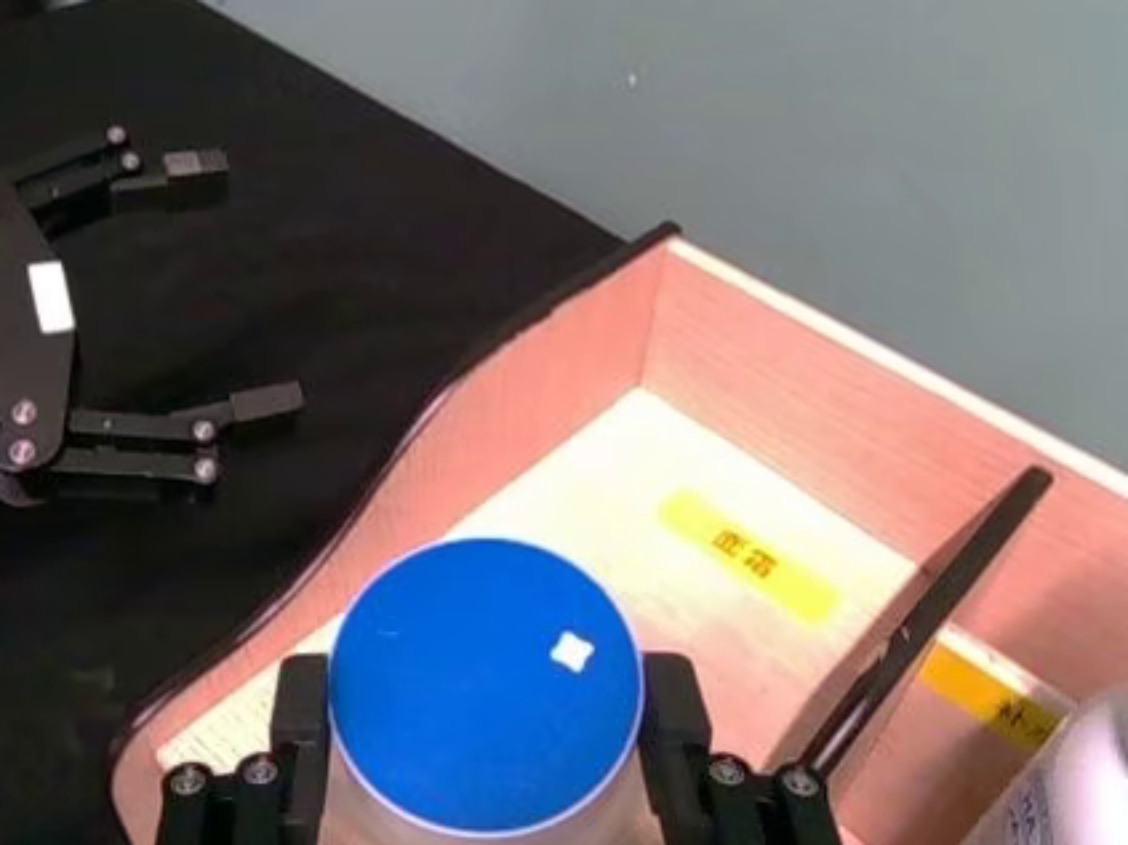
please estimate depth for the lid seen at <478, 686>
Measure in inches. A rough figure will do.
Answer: Measured from the camera, the lid seen at <478, 686> is 6 in away.
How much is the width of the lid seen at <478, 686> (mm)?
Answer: From the image, the width of the lid seen at <478, 686> is estimated at 46 mm.
